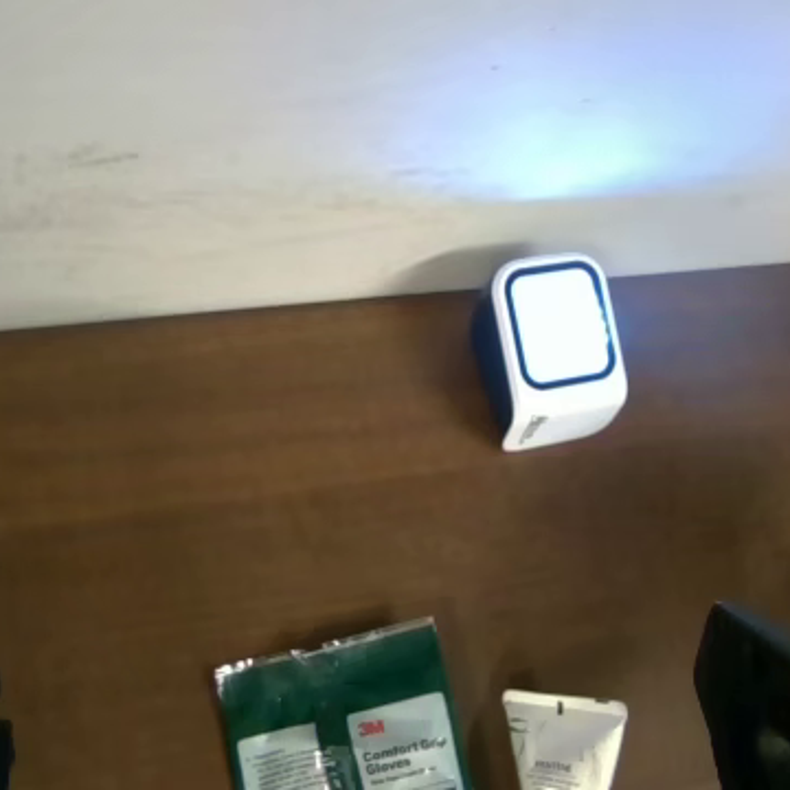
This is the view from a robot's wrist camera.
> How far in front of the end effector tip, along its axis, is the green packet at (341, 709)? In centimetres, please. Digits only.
23.8
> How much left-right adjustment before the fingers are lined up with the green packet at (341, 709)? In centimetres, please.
left 0.8
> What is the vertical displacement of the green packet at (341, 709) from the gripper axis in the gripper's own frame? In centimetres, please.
down 29.2
